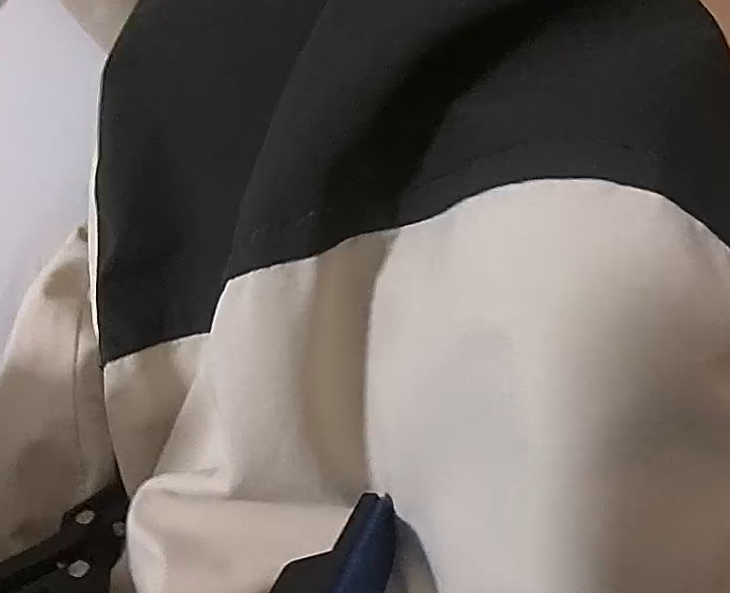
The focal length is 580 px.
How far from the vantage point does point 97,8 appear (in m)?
0.767

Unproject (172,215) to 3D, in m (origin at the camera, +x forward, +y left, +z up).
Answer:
(0.175, 0.061, 0.026)

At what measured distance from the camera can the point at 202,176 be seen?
170mm

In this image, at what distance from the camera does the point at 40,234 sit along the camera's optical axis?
3.441 feet

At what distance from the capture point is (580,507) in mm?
66

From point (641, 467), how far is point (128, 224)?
0.168m

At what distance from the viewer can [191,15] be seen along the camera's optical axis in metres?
0.170

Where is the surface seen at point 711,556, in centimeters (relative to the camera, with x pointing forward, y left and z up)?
(6.0, -4.4, -3.4)

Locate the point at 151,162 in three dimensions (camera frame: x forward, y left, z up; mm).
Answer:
(176, 70, 44)

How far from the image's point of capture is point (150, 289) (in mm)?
179

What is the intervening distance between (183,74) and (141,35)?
2.7 cm

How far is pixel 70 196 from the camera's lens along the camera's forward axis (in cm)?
103.5

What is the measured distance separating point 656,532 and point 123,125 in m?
0.191

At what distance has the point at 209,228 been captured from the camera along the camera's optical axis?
169 mm

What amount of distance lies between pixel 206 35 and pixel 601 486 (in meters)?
0.170

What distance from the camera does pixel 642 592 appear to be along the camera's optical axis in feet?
0.197

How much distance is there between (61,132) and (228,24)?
39.15 inches
